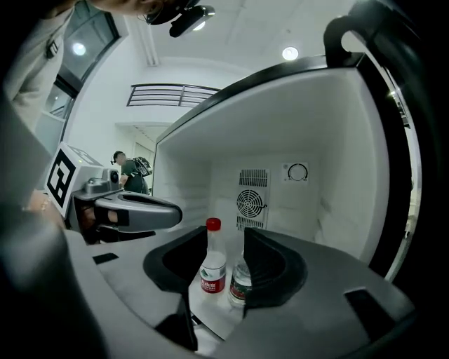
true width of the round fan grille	7.6 cm.
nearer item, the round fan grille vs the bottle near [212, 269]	The bottle.
